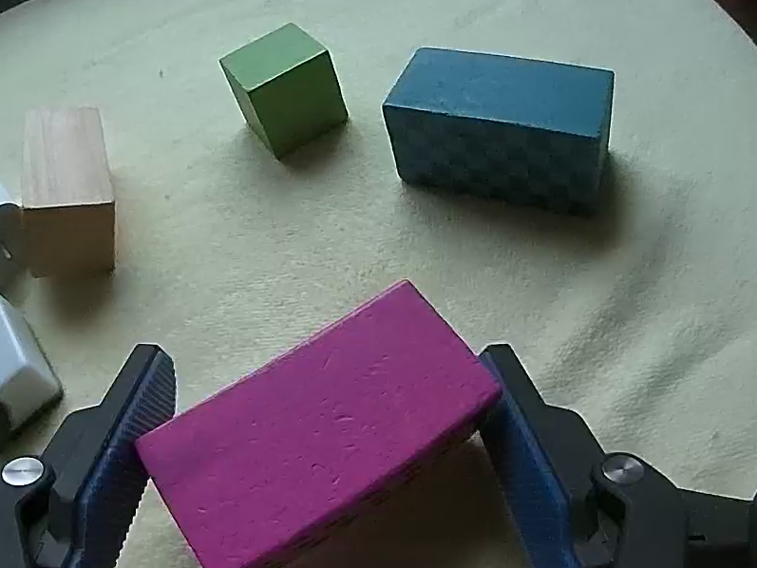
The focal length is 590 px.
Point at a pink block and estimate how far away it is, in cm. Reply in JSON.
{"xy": [274, 461], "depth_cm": 7.8}
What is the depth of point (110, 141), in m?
0.207
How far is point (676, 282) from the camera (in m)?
0.110
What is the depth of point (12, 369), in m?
0.129
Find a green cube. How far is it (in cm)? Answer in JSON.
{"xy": [284, 84], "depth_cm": 15.9}
